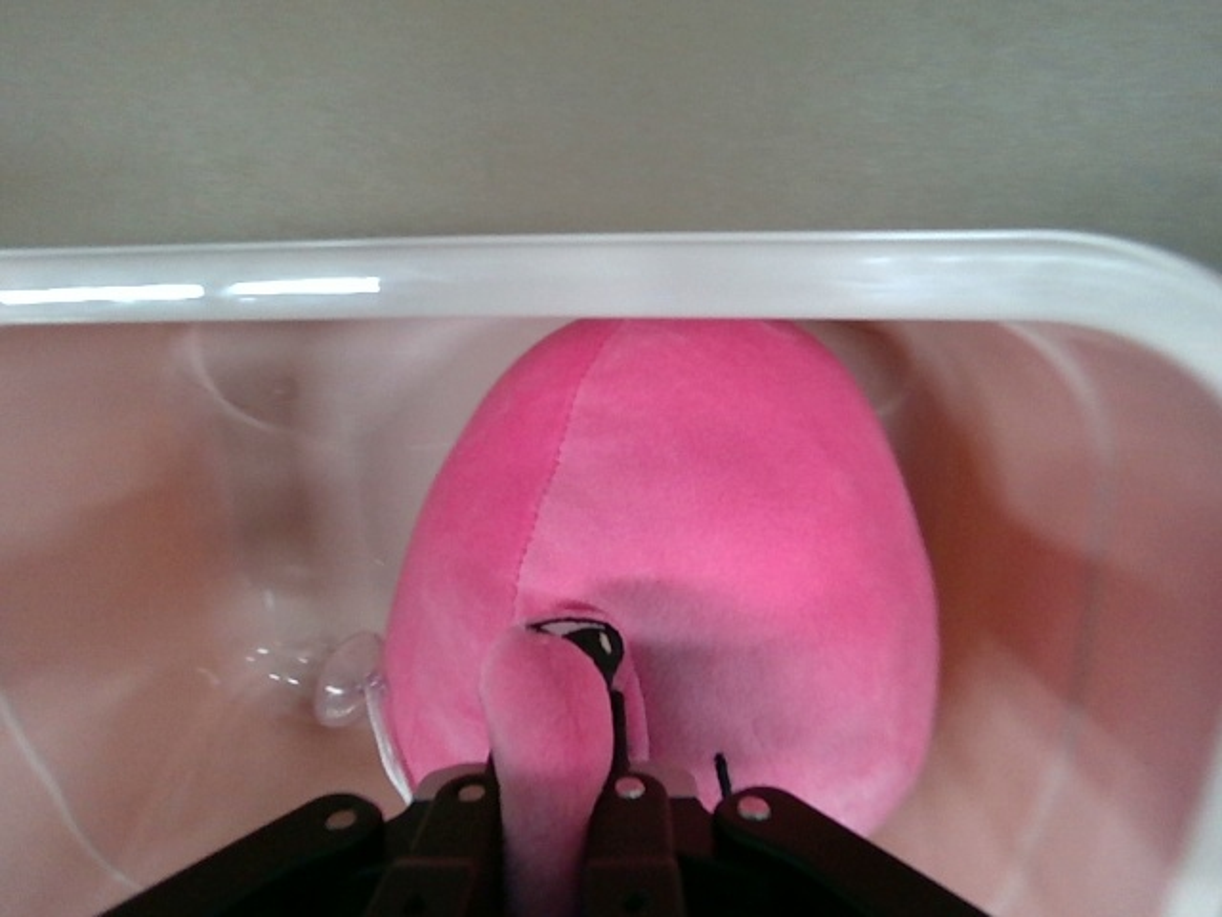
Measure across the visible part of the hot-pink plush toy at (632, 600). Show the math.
Physical span ≈ 13.5 cm
Edges: (386, 666), (916, 525)
Apparent span = sqrt((916 - 386)^2 + (666 - 525)^2) = 548 px
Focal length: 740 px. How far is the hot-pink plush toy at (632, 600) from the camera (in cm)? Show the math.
Distance from the camera = focal length * physical span / apparent span = 740 * 13.5 / 548 = 18.2 cm
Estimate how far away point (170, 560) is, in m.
0.282
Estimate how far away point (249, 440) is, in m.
0.289
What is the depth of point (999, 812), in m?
0.222
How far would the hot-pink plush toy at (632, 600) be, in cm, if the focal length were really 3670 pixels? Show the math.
Distance from the camera = focal length * physical span / apparent span = 3670 * 13.5 / 548 = 90.4 cm
